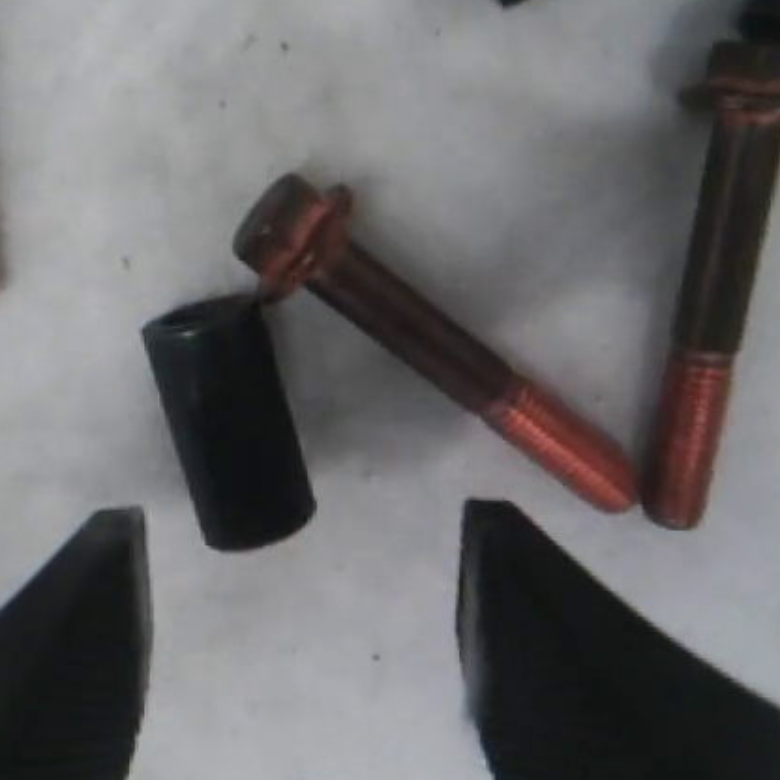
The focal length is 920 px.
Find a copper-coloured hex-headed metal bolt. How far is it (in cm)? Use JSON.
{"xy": [289, 239], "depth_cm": 13.5}
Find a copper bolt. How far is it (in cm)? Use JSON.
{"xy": [762, 87], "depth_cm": 13.4}
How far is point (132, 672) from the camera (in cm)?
10.6
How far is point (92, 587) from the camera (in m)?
0.093
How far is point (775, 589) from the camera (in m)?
0.166
